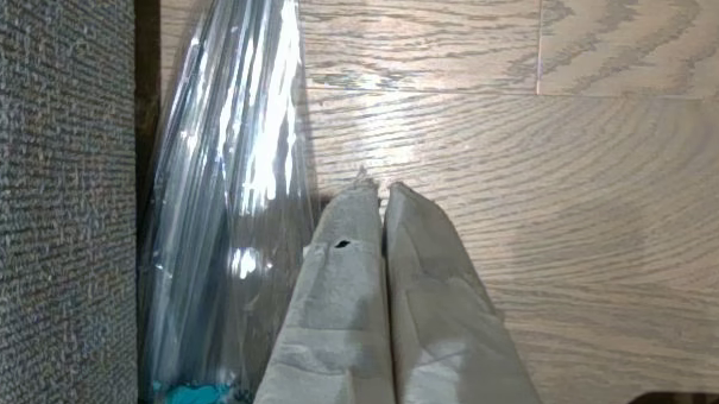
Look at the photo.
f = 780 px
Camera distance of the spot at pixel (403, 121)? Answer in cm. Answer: ~55.2 centimetres
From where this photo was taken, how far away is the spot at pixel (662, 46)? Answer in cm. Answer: ~55.7 centimetres
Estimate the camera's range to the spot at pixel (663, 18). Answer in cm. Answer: ~55.7 centimetres
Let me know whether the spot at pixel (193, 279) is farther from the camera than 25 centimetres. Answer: Yes
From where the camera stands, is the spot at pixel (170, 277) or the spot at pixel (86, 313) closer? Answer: The spot at pixel (86, 313)
